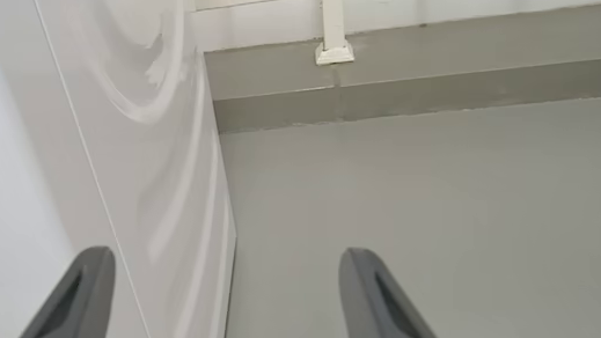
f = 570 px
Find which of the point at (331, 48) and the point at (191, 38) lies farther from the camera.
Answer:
the point at (331, 48)
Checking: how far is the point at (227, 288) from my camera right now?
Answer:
698 millimeters
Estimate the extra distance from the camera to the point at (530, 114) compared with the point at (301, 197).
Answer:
139 millimeters
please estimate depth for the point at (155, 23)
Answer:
446 millimeters
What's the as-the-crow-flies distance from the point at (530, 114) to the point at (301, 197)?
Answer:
425 millimeters
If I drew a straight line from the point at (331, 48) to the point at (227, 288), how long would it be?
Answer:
544 millimeters
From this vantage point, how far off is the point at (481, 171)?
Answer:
902 millimeters
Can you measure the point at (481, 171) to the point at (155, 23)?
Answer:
606 millimeters
